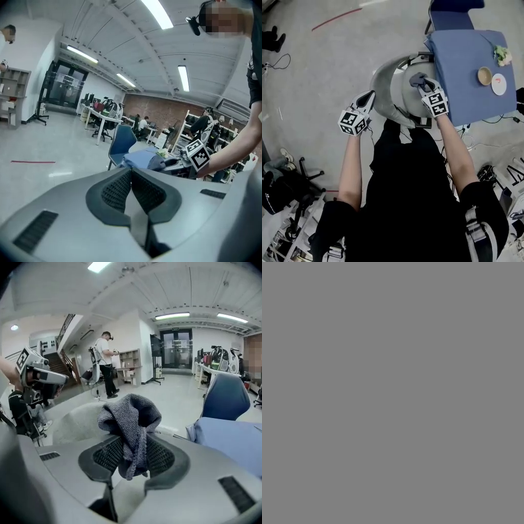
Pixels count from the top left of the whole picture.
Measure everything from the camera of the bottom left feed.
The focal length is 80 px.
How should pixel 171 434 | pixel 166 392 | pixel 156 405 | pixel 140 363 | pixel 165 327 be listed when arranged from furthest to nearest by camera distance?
pixel 165 327
pixel 140 363
pixel 166 392
pixel 156 405
pixel 171 434

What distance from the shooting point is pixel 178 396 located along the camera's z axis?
1.795 meters

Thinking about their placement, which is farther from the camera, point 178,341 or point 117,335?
point 178,341

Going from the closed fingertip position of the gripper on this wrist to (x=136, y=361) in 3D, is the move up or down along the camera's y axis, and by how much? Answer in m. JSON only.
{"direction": "up", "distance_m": 1.206}

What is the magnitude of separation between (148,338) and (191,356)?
2.784 meters

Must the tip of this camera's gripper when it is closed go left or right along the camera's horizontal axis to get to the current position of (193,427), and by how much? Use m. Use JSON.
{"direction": "right", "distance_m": 0.284}

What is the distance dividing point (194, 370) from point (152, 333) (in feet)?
10.003

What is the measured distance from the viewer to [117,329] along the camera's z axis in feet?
8.658

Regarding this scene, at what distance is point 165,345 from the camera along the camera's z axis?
4.069m

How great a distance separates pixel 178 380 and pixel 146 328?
254.7 centimetres

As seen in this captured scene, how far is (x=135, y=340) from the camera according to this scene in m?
2.465

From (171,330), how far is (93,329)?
14.176ft

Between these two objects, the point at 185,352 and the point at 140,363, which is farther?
the point at 185,352

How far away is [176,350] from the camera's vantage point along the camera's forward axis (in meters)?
3.836

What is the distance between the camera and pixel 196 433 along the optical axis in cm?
23.6

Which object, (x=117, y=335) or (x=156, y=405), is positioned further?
(x=117, y=335)

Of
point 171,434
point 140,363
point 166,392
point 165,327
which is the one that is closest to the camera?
point 171,434

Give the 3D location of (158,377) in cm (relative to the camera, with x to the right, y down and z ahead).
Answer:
(120.3, -70.6, 332.6)

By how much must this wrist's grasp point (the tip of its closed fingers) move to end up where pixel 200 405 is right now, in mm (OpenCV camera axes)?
(1479, 206, 1173)

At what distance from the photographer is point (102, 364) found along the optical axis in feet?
5.936

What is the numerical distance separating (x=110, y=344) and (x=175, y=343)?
364.3 cm

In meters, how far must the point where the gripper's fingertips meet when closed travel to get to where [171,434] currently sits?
0.262

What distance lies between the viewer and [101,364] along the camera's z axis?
180.7 cm

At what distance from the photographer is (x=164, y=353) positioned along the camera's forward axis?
4.296 m

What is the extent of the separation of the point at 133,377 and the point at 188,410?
2042 millimetres

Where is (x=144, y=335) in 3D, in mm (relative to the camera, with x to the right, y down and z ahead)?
(462, -2120, 2480)

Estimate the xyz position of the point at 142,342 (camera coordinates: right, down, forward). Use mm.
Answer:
(394, -1803, 2472)
